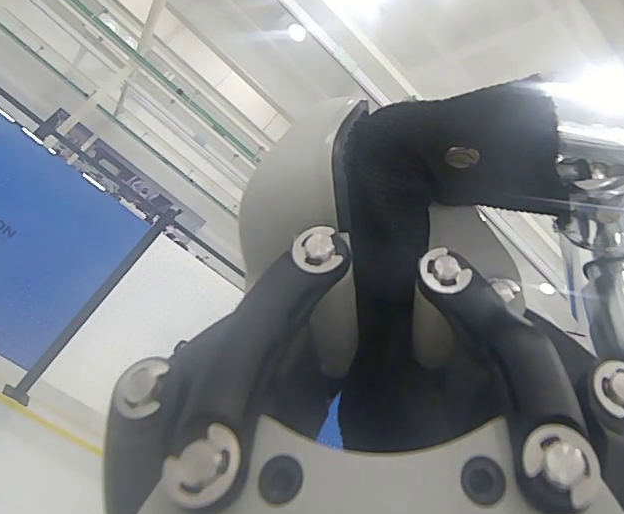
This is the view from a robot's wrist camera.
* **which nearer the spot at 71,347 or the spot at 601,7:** the spot at 71,347
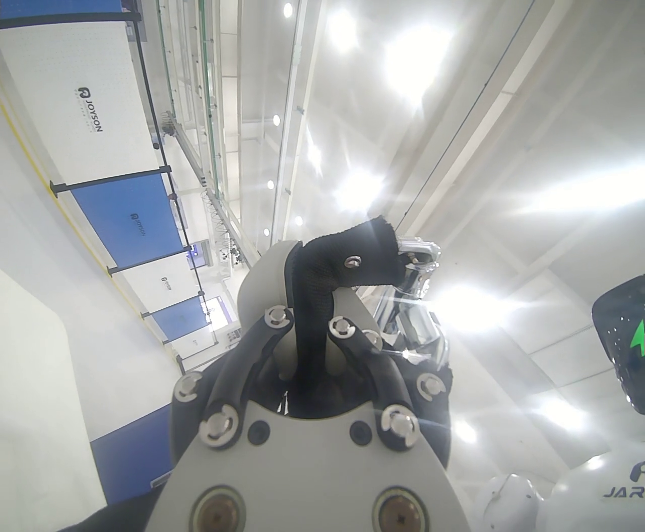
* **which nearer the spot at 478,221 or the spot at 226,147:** the spot at 478,221
